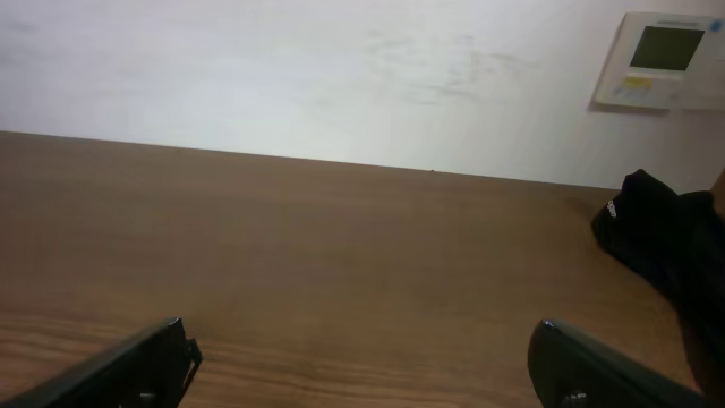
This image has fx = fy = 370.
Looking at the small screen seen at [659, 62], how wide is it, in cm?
Roughly 5.6 cm.
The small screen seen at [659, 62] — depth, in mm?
Maybe 522 mm.
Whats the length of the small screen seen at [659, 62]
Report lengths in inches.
Probably 3.2 in.
